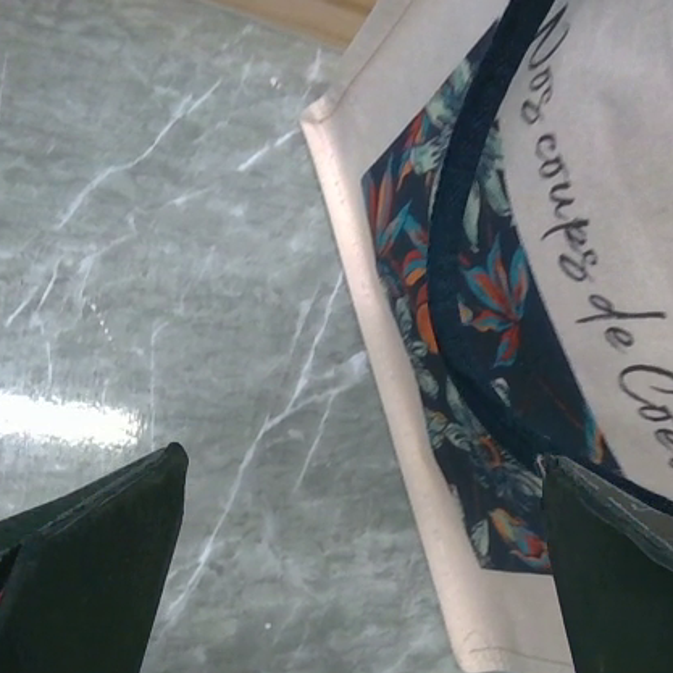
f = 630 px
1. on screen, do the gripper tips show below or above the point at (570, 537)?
above
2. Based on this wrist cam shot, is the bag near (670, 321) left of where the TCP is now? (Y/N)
N
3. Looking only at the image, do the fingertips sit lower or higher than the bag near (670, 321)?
lower
